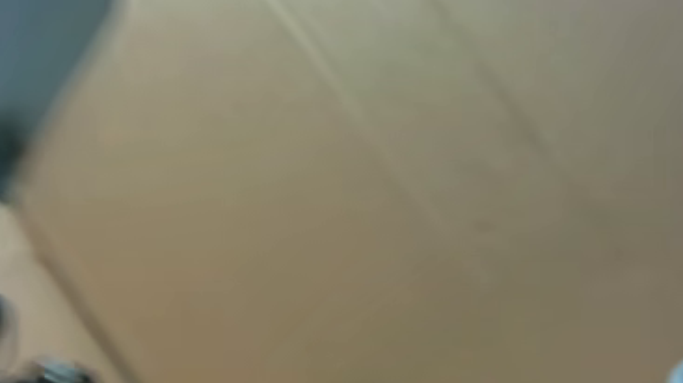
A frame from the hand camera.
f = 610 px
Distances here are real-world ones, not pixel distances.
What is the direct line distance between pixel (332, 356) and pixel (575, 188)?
39.3 centimetres

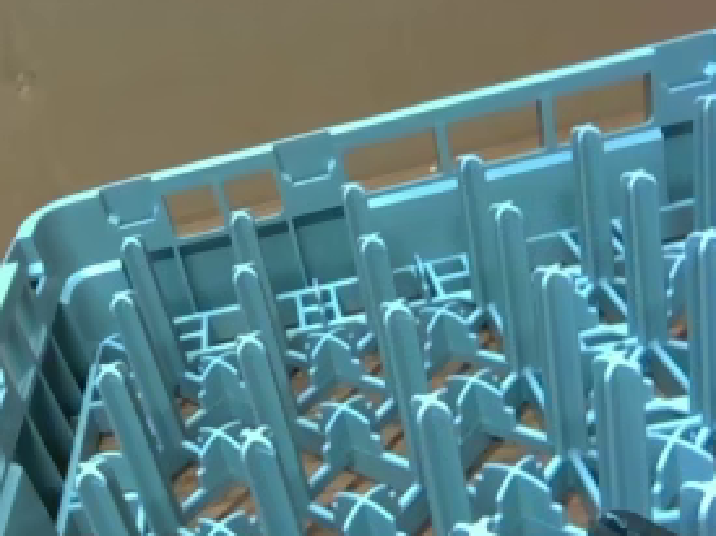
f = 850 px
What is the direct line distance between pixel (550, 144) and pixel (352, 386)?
15.8 centimetres

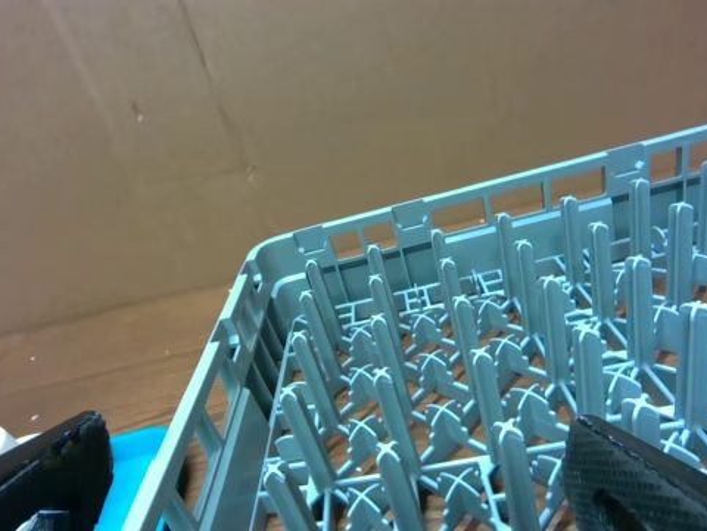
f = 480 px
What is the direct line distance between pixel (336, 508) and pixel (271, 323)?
18.5 centimetres

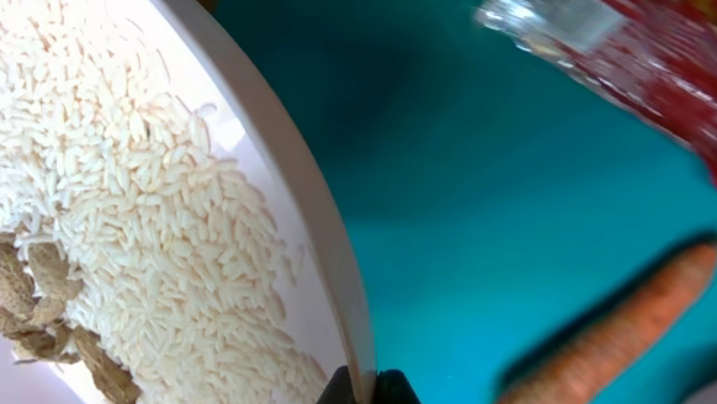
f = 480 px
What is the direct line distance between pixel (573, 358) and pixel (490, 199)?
7.4 centimetres

